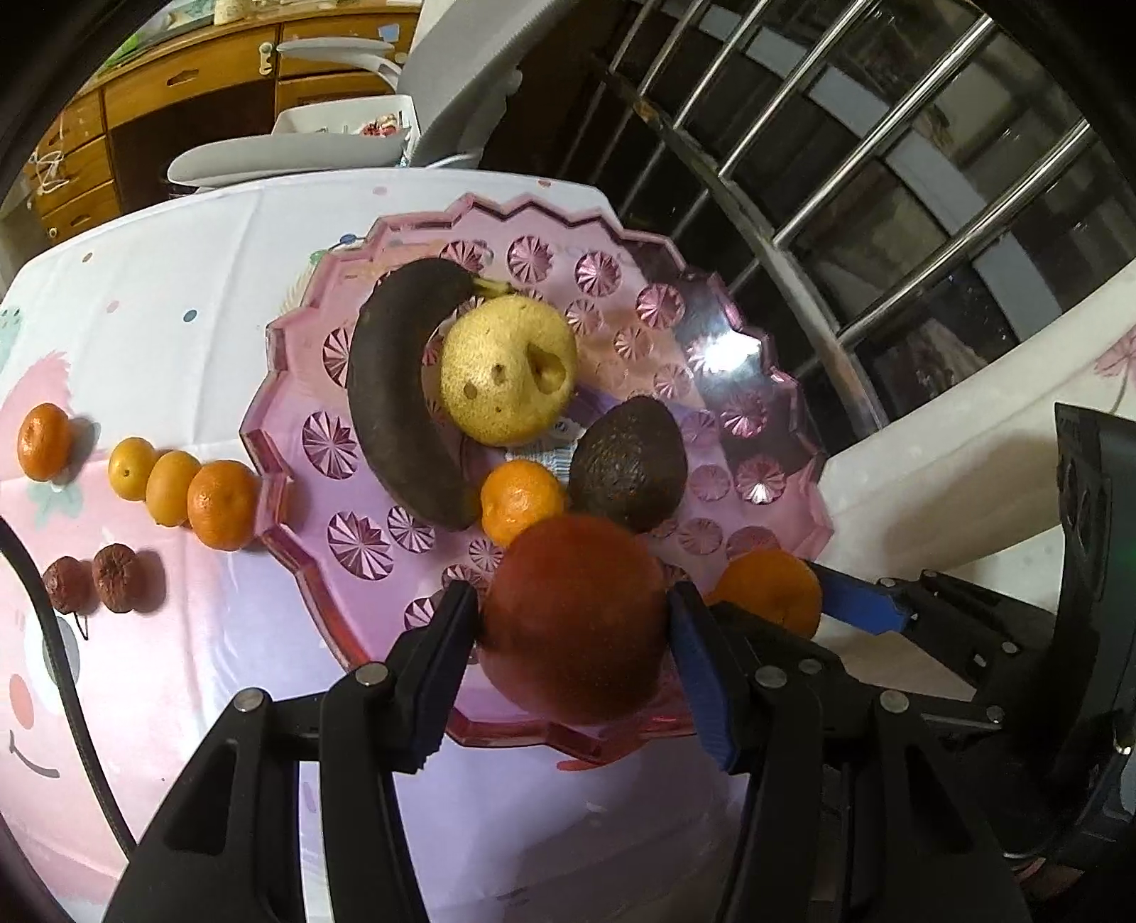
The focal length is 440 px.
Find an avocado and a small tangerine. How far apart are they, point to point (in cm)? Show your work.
Avocado: pixel (629, 466), depth ≈ 19.1 cm
Small tangerine: pixel (522, 500), depth ≈ 18.0 cm
Gap across the image ≈ 4.8 cm
Depth gap = 19.1 - 18.0 = 1.1 cm
Total distance = √(gap across the image² + depth gap²) = √(4.8² + 1.1²) = 4.9 cm
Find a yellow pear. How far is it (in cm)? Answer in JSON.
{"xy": [508, 370], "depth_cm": 17.4}
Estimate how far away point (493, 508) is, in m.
0.183
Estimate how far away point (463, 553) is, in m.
0.187
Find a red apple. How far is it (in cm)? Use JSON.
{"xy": [575, 618], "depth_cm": 9.4}
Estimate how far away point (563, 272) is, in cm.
24.0
